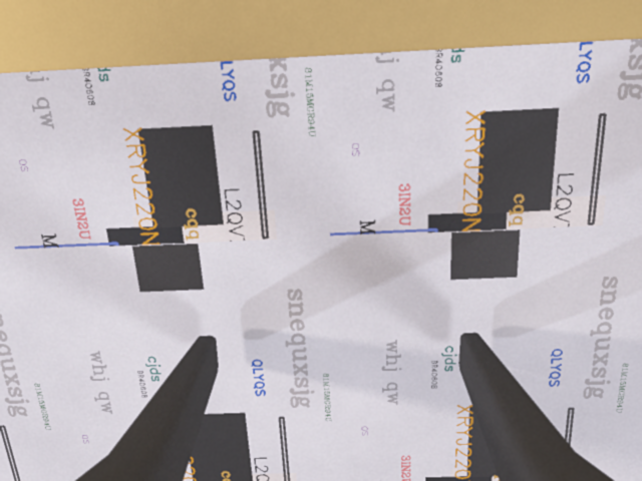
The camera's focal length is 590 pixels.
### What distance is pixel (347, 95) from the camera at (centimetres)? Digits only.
13.6

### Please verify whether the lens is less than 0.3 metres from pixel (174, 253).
yes

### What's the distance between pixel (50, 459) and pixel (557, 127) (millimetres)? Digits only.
165

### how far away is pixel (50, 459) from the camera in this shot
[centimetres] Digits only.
17.3

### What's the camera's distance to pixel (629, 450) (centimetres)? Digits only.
16.7

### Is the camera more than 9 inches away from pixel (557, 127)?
no

